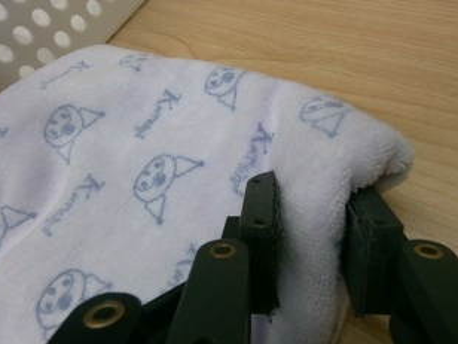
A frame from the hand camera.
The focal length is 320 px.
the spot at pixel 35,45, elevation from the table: 0.029m
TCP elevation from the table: 0.015m
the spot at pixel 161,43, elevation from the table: 0.000m
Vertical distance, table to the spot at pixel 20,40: 0.035m
